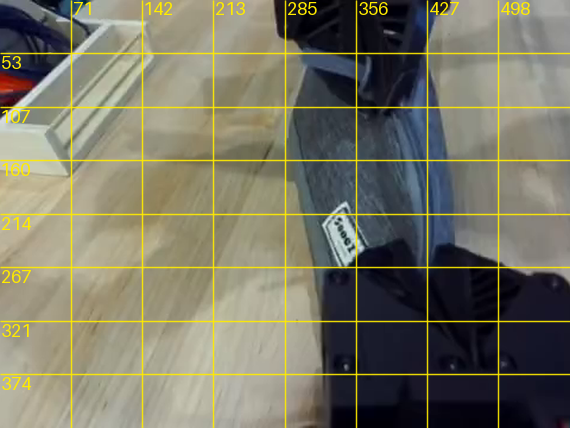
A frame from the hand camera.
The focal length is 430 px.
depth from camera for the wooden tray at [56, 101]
371 millimetres.

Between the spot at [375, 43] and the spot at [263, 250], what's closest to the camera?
The spot at [375, 43].

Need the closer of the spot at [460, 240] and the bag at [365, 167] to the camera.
The bag at [365, 167].

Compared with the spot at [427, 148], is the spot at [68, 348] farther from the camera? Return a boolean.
True

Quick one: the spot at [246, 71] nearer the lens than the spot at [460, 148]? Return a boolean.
False

